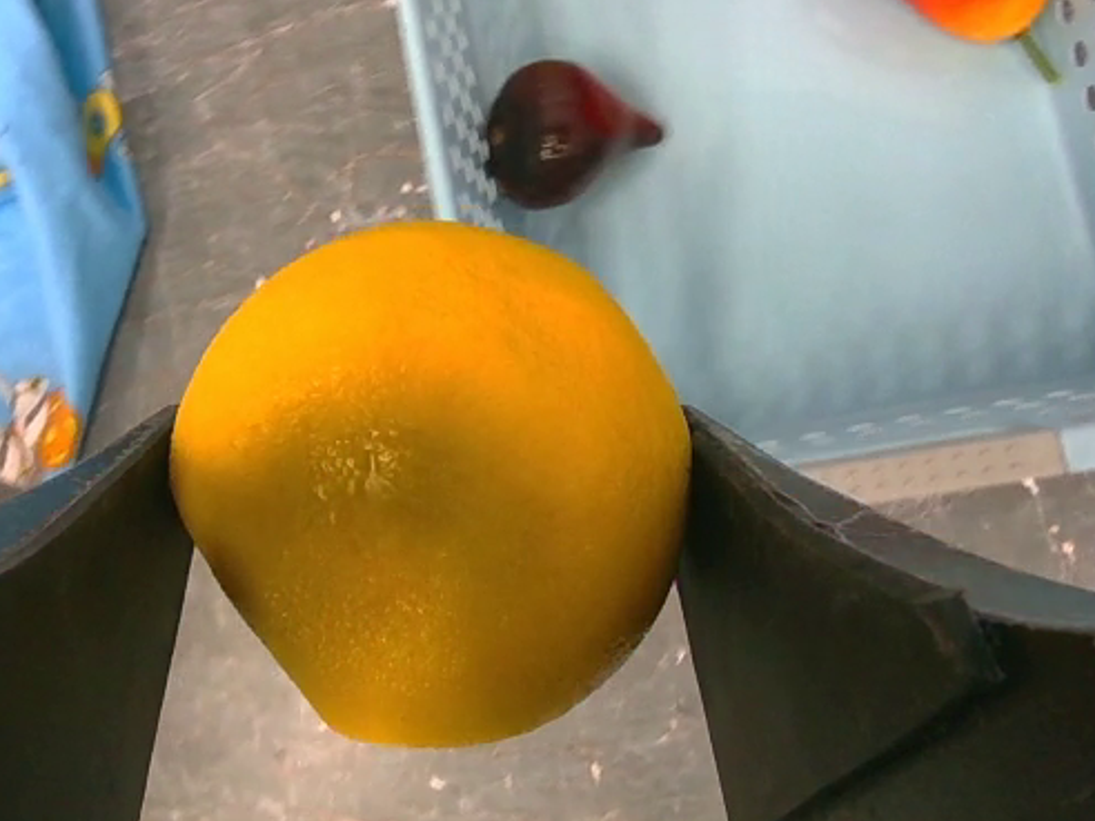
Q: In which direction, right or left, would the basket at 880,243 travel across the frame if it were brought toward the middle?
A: Left
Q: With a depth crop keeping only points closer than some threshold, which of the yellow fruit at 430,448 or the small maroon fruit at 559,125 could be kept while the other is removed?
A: The yellow fruit
